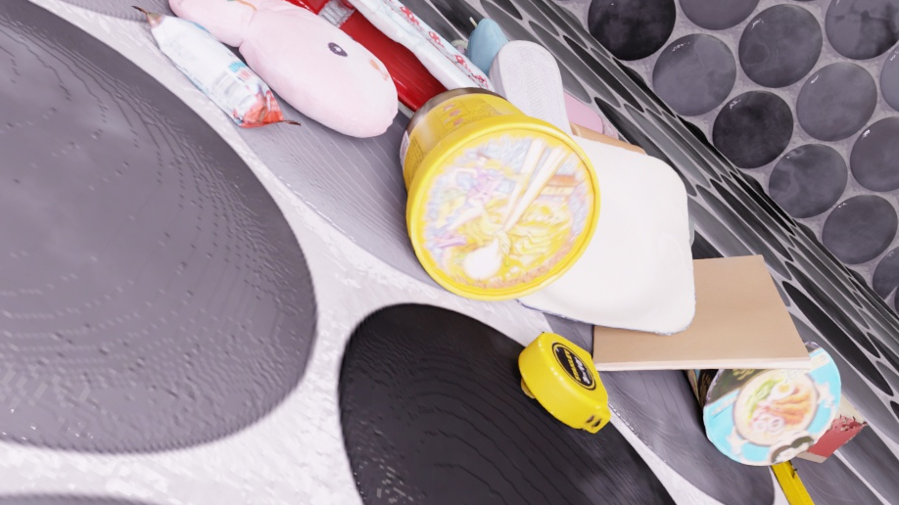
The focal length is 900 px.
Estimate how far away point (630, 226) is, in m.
0.672
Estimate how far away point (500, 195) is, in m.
0.526
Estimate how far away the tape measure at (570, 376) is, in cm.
52.7
